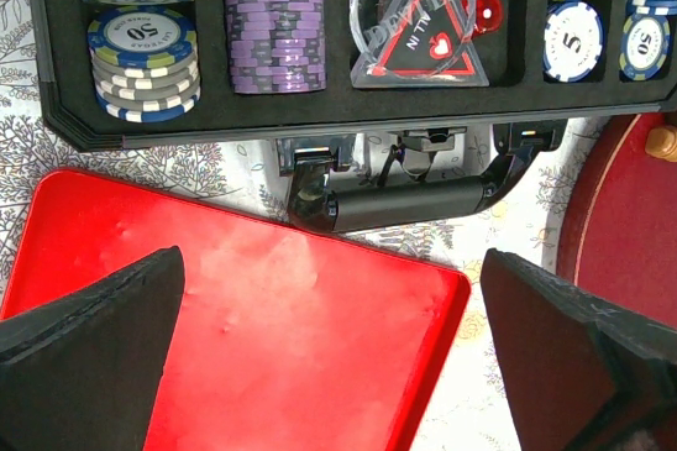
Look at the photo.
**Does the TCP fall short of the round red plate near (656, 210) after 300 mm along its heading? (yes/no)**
No.

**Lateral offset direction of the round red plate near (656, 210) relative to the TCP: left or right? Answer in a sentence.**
The answer is right.

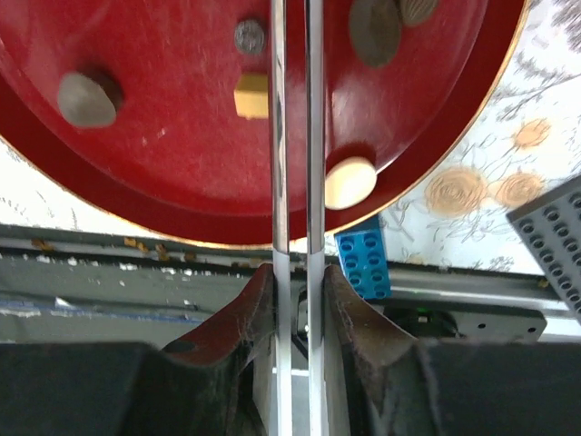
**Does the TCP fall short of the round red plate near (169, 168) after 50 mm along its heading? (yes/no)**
Yes.

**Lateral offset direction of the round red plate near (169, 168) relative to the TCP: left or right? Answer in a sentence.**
The answer is left.

